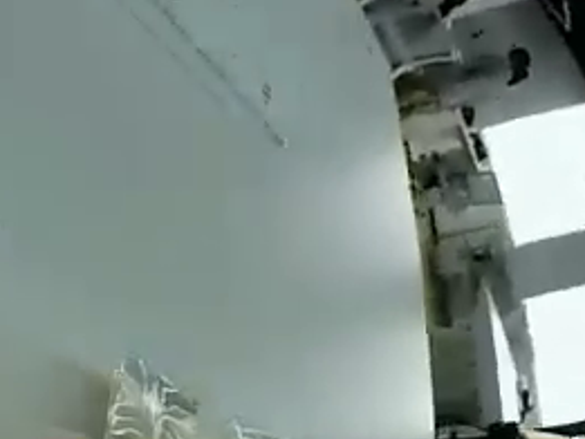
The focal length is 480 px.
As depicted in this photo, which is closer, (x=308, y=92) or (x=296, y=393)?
(x=296, y=393)

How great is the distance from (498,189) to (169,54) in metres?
4.869

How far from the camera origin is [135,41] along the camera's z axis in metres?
0.258

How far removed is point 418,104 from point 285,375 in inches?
139.91

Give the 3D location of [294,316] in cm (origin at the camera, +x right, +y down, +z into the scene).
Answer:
(0.1, 7.2, 34.9)

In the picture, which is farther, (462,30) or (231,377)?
(462,30)

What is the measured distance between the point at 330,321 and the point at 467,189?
4.567m

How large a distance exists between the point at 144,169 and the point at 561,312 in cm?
499.4

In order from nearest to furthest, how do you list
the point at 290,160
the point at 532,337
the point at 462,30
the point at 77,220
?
the point at 77,220 → the point at 290,160 → the point at 532,337 → the point at 462,30

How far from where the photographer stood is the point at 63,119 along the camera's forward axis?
0.198 metres

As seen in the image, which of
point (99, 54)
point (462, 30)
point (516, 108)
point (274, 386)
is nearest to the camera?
point (99, 54)

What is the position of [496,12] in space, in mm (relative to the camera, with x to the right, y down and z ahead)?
(2974, -3069, 6060)

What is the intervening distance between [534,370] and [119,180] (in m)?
4.855

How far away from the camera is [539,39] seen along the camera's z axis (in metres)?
5.561

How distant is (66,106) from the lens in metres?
0.201

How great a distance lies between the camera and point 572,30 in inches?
205.45

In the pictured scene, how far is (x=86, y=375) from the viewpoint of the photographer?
0.575 feet

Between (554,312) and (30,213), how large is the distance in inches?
199.25

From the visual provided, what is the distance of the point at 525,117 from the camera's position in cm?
518.6

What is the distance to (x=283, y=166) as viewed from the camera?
0.400m

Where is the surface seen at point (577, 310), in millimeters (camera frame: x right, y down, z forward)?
(2909, 926, 4178)

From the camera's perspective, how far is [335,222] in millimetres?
473

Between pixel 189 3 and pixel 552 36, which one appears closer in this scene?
pixel 189 3
